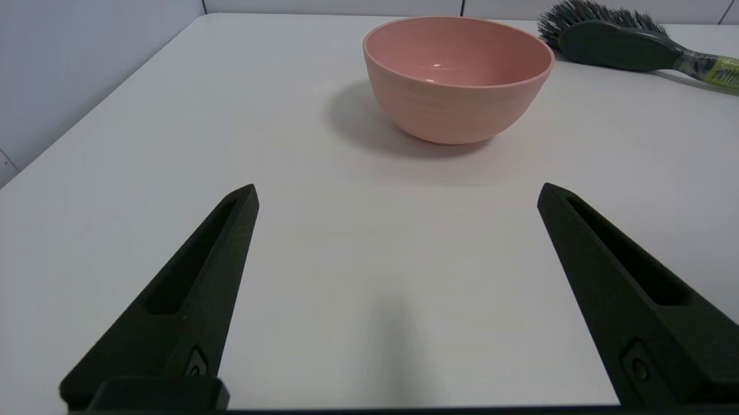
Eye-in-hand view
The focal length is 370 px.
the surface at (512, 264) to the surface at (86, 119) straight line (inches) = 15.6
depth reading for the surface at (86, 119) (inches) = 13.8
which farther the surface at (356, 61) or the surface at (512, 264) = surface at (356, 61)
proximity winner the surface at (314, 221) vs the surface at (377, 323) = surface at (377, 323)
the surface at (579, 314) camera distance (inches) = 8.0
